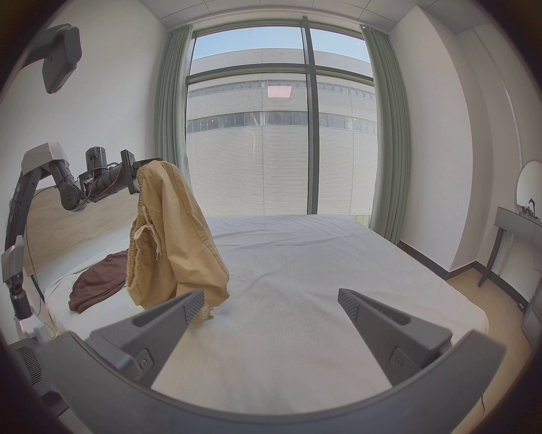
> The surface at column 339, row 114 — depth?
Looks like 1273mm.
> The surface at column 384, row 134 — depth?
Looks like 1158mm.
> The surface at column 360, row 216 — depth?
Looks like 1514mm.
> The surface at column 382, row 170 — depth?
Looks like 1262mm.
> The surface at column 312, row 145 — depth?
Looks like 1339mm.
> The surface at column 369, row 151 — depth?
Looks like 1341mm.
